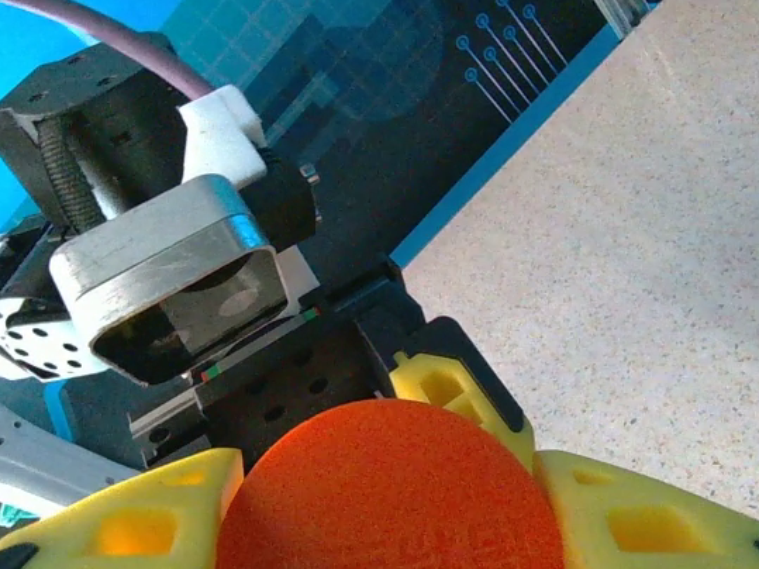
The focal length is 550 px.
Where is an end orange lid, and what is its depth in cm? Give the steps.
Location: (387, 503)
Edge pixels: (231, 504), (548, 504)
Span in the image = 548 − 231 = 317 px
Real span ≈ 4.4 cm
Distance from the camera = focal length × real span ÷ span in the image = 550 × 4.4 ÷ 317 = 7.6 cm
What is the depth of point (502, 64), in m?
0.747
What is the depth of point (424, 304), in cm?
66.8
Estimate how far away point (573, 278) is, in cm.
52.3
